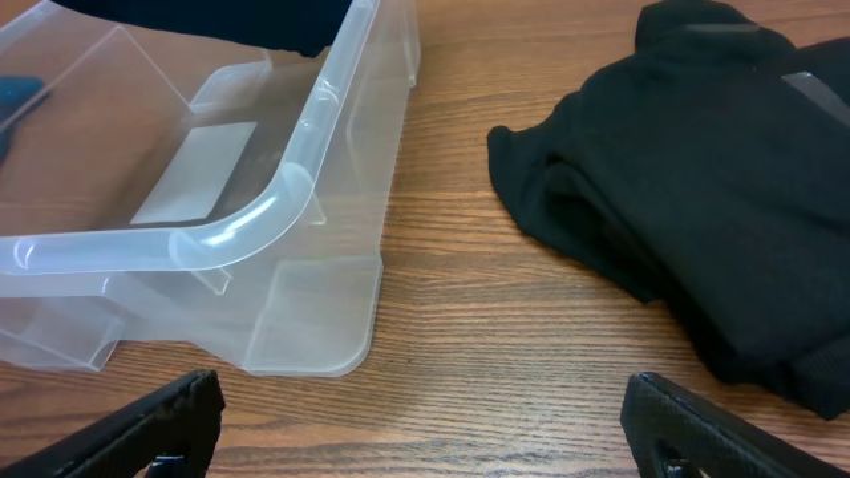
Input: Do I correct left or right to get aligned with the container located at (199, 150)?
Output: Left
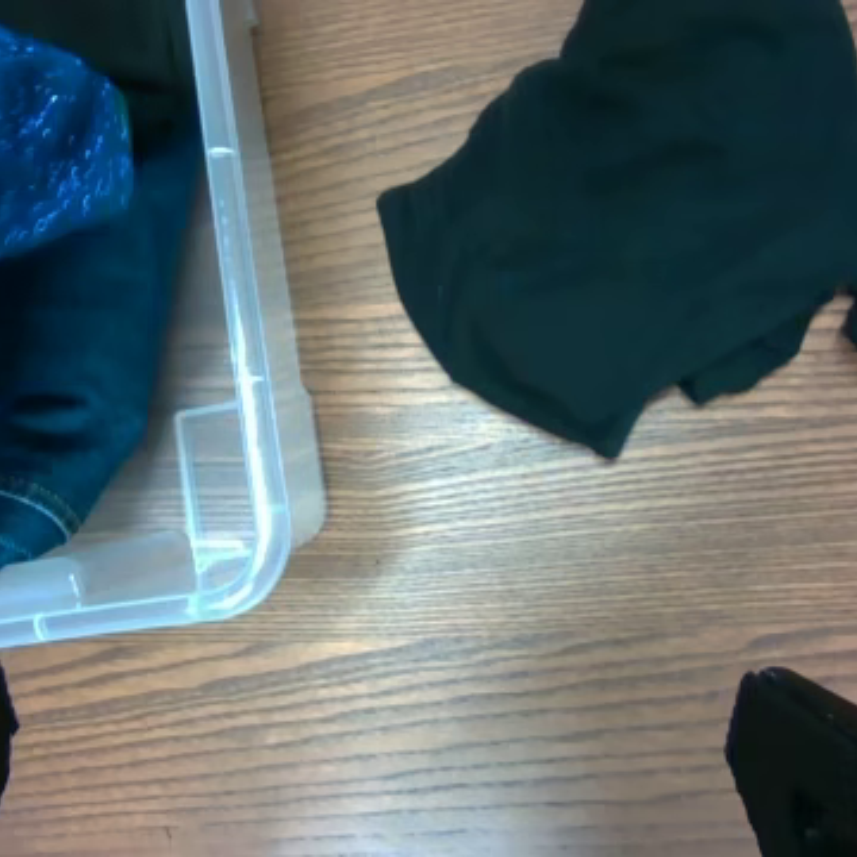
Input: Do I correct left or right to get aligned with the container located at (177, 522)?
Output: Left
